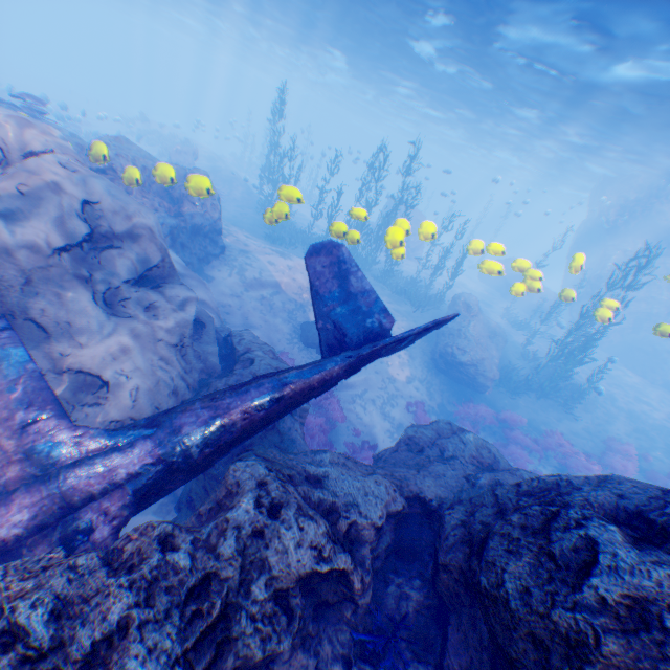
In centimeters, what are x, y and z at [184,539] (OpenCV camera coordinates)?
(-145, 198, 323)

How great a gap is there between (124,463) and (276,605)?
2475 mm

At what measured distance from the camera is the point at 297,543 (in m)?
3.42

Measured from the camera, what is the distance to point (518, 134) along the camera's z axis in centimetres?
2828

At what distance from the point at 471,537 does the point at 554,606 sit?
126cm

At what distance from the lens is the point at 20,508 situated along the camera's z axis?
12.5 feet

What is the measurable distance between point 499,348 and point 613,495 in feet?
58.6

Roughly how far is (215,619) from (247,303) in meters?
11.1

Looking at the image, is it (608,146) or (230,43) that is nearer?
(608,146)

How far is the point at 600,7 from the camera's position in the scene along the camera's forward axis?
416 inches

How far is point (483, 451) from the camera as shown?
6.62m

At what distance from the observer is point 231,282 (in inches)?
519

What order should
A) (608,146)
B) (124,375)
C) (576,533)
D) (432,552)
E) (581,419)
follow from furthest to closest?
(608,146), (581,419), (124,375), (432,552), (576,533)

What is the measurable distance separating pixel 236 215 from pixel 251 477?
2160 centimetres

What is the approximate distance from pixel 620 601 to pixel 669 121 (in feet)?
74.1

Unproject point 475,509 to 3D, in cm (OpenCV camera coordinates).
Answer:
(174, 215, 414)

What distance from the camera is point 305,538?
3482 mm

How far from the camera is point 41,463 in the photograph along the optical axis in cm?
404

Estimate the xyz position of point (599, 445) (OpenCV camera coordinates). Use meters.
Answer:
(12.74, 5.32, 16.14)

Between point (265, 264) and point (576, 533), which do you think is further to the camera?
point (265, 264)

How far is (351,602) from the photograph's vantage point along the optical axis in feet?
13.0

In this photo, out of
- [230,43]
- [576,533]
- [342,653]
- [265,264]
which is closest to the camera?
[576,533]

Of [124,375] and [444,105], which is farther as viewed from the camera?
[444,105]
